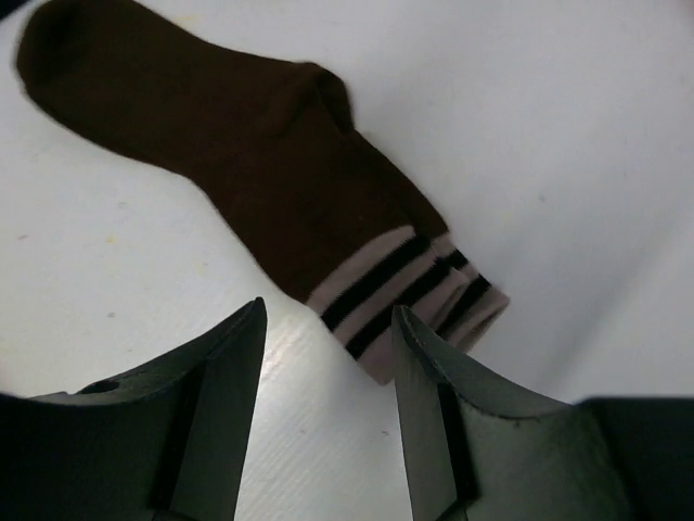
[request] How far back from the lens is pixel (92, 154)? Use m. Tell me briefly.
[reply] About 0.253 m.
[request] Range to pixel (364, 16)? Use m. Tell me briefly.
[reply] I'd say 0.248 m.
[request] Give the depth of pixel (357, 252) relative to the camera. Use m. Tell me briefly.
[reply] I'd say 0.222 m.
[request] Let me know the depth of pixel (287, 340). Use m. Tell me briefly.
[reply] It's 0.229 m away.
[request] Camera-to-pixel (638, 340) range? Use m. Tell me briefly.
[reply] Somewhere near 0.213 m.
